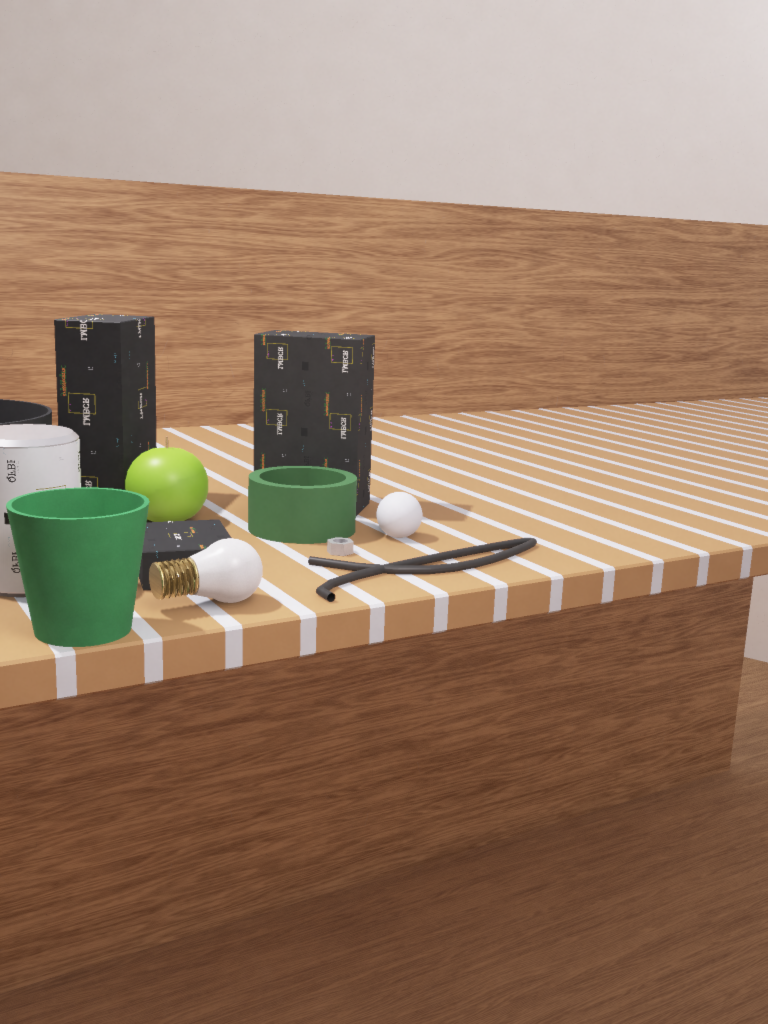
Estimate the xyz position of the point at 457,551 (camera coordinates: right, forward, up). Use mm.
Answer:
(60, 848, -32)

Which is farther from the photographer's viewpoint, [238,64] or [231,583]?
[238,64]

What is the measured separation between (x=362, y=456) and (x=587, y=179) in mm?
2192

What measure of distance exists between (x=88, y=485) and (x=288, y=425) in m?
0.189

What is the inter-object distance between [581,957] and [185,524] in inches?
45.01

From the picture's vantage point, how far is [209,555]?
0.702 metres

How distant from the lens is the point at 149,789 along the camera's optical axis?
1532mm

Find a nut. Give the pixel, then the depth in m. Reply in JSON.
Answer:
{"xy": [340, 546], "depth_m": 0.842}

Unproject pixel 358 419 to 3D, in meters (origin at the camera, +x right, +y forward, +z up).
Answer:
(-0.023, 0.947, 0.084)

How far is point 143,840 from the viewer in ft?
5.072

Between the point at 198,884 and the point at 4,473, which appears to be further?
the point at 198,884

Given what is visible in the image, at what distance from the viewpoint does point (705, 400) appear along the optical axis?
1.935m

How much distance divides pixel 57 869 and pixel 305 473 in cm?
86.2

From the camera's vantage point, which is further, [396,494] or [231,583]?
[396,494]

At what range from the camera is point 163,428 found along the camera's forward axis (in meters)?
1.416

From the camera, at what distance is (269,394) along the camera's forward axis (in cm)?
95.9

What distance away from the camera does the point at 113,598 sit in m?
0.631

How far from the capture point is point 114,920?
1551 millimetres
